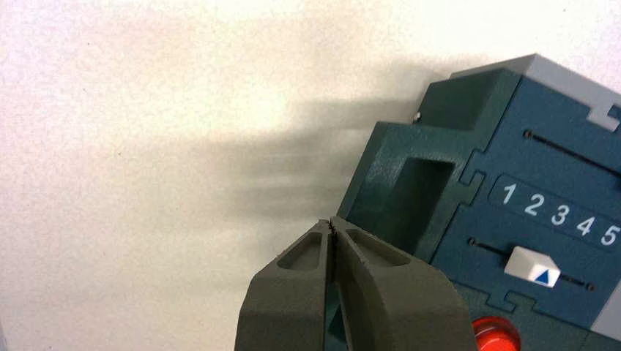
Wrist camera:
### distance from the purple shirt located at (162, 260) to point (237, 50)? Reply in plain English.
I can't spot any purple shirt.

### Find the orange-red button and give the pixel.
(494, 333)

